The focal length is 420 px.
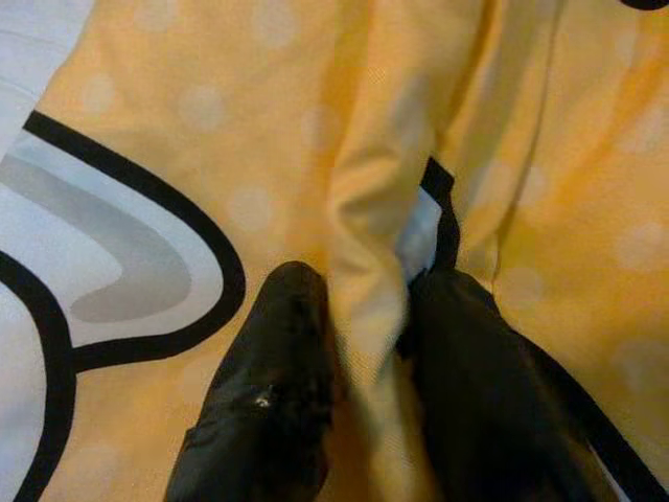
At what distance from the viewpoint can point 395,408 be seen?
74 millimetres

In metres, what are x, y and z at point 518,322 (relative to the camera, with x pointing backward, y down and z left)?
(-0.097, 0.017, -0.041)

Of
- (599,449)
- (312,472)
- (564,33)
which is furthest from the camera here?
(564,33)

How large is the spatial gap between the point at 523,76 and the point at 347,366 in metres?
0.082

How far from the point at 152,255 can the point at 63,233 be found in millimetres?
22

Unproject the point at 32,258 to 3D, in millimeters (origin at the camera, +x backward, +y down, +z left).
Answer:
(-99, 2, 72)

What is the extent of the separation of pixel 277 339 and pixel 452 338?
2.8 cm

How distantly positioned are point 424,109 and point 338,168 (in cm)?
2.3

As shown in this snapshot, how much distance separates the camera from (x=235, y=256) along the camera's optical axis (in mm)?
101

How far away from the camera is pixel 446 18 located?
0.094m

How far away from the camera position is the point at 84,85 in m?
0.106

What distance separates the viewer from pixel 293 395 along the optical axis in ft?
0.200

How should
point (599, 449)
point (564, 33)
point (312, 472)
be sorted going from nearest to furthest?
1. point (312, 472)
2. point (599, 449)
3. point (564, 33)

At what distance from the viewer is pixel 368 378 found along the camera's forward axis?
0.248 feet

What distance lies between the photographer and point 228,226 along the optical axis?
0.102 meters

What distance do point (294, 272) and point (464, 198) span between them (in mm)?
45

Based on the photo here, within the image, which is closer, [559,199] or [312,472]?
[312,472]

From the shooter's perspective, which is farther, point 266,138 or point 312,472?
point 266,138

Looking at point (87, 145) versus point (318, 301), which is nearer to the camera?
point (318, 301)

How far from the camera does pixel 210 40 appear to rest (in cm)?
10.5

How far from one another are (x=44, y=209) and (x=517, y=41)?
122 mm

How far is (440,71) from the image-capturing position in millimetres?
93

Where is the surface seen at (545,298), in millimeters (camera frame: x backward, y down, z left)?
(-99, 11, -48)
